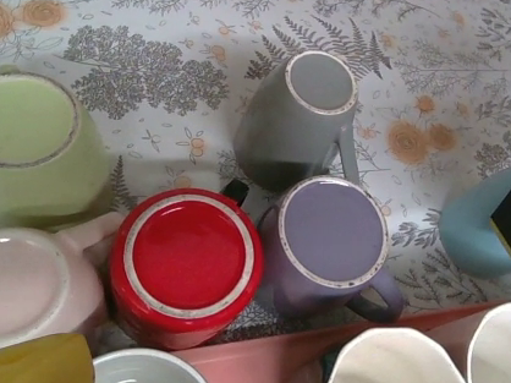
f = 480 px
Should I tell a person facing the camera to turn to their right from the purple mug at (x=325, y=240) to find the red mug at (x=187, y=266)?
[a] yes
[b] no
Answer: a
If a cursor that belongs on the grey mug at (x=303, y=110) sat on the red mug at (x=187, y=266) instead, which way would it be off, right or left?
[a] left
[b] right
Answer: a
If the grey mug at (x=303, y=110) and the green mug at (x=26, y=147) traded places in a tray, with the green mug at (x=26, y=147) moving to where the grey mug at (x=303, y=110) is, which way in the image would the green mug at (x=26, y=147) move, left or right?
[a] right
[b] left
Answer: a
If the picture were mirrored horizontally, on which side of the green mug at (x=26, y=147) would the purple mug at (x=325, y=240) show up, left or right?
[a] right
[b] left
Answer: b
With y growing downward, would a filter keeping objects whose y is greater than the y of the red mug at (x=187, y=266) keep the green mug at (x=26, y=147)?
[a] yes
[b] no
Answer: b
